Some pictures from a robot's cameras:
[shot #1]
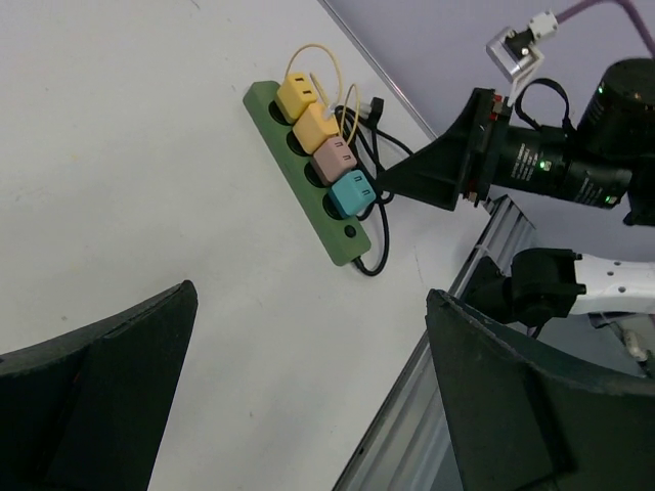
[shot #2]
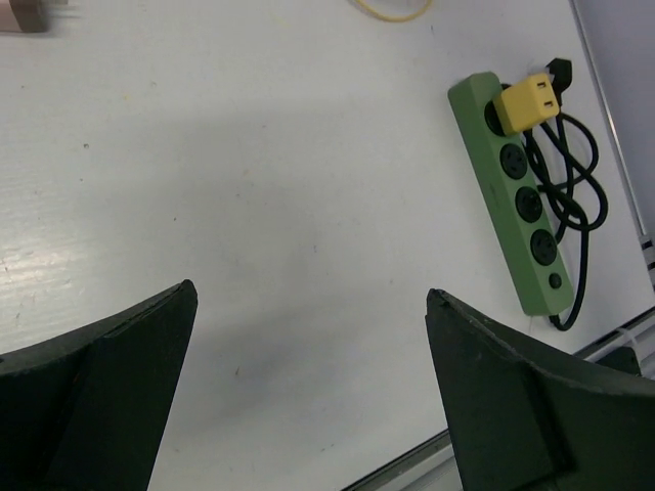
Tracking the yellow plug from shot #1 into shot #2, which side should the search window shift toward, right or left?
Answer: right
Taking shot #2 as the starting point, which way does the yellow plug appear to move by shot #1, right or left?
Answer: left
